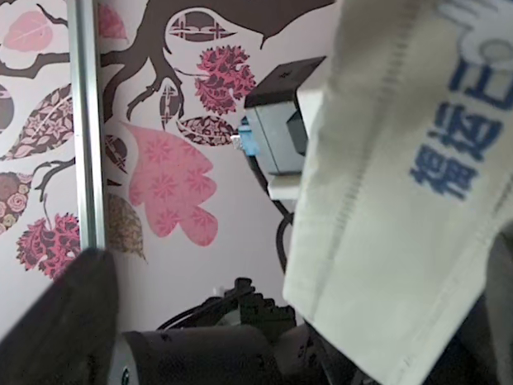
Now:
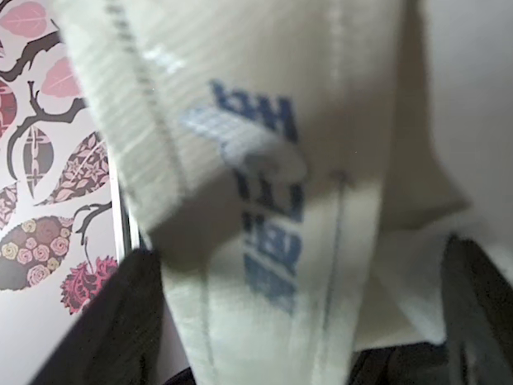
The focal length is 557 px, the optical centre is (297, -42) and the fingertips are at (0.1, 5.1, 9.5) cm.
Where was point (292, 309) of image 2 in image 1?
[464, 192]
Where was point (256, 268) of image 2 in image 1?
[432, 158]
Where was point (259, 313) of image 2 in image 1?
[414, 203]
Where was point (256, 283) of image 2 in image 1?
[425, 173]
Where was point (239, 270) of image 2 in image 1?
[407, 163]
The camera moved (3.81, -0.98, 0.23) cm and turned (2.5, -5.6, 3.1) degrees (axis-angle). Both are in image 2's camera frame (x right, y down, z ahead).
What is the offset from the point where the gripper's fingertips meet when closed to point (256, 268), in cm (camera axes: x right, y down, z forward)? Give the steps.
In image 1: (432, 158)
Lens distortion: small
Without the rotation = (432, 158) rotated by (-2.5, 5.6, -3.1) degrees = (506, 183)
Parallax in x = 506 - 256 = 250 px
Pixels from centre = 506 - 297 = 209 px
Depth = (focal length · move right - pixels from centre · move ahead) / parallax = (557 · 3.81 - 209 · 0.23) / 250 = (2122.17 - 48.07) / 250 = 2074.1 / 250 = 8.3 cm
Right of the camera ≈ -0.6 cm
Down from the camera ≈ 4.3 cm
From the fingertips = (right, down, depth) - fingertips = (-0.6, 4.3, 8.3) - (0.1, 5.1, 9.5) = (-0.7, -0.8, -1.2) cm
Between the fingers? maybe
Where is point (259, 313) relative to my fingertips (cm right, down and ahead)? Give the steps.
In image 1: (414, 203)
Lens distortion: small
Without the rotation = (414, 203) rotated by (-2.5, 5.6, -3.1) degrees = (490, 231)
Parallax in x = 490 - 259 = 231 px
Pixels from centre = 490 - 297 = 193 px
Depth = (focal length · move right - pixels from centre · move ahead) / parallax = (557 · 3.81 - 193 · 0.23) / 231 = (2122.17 - 44.39) / 231 = 2077.78 / 231 = 9.0 cm
Right of the camera ≈ -0.6 cm
Down from the camera ≈ 5.4 cm
From the fingertips = (right, down, depth) - fingertips = (-0.6, 5.4, 9.0) - (0.1, 5.1, 9.5) = (-0.7, 0.3, -0.5) cm
Between the fingers? yes
